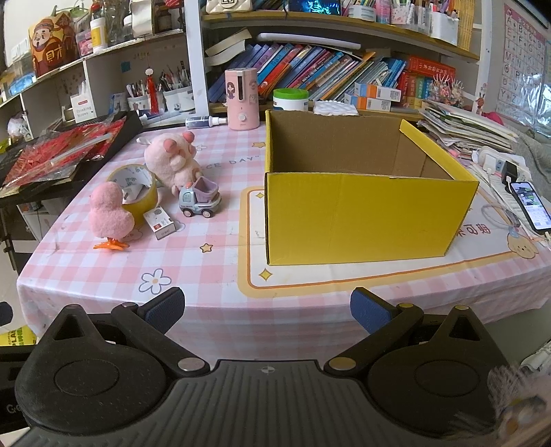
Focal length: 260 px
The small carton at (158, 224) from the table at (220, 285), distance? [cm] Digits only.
13.3
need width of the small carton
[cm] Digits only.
3.1
